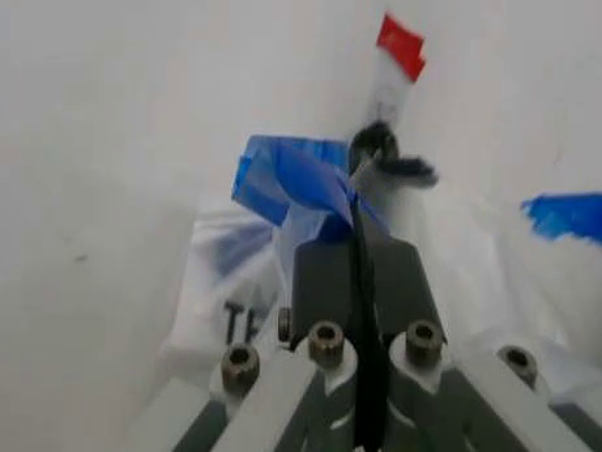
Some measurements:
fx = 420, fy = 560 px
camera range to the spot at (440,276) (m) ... 0.499
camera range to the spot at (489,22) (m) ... 0.435
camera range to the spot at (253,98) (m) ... 0.379
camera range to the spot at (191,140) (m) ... 0.372
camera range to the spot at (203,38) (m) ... 0.351
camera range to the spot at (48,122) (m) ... 0.333
